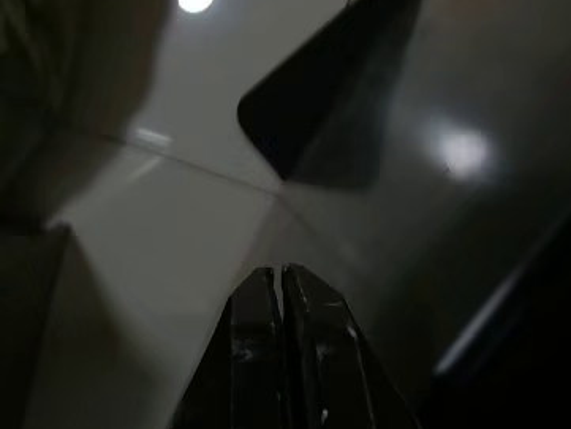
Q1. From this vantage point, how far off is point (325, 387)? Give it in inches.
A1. 3.0 in

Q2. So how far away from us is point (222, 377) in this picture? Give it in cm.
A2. 7.8 cm

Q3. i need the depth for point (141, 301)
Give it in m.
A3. 0.953 m

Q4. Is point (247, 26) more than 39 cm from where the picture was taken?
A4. Yes

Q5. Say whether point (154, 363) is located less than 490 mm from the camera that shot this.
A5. No

